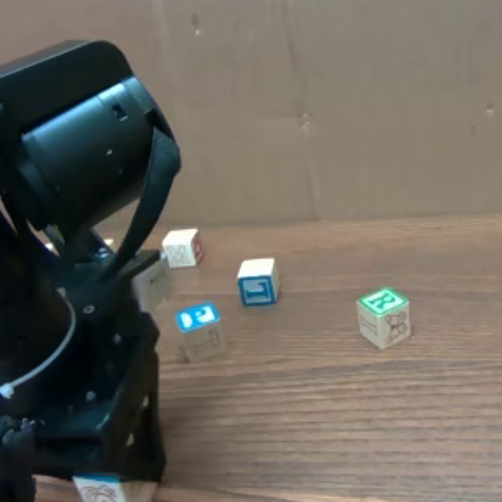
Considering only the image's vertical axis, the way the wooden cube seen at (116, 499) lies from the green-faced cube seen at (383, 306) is down.
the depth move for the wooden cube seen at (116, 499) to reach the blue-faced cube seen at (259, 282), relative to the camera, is farther
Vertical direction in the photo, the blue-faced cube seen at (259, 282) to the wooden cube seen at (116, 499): down.
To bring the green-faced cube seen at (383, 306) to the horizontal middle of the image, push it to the left.
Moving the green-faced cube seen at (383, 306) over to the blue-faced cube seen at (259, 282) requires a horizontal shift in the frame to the left.
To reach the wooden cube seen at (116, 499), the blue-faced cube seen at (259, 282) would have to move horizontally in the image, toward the left.
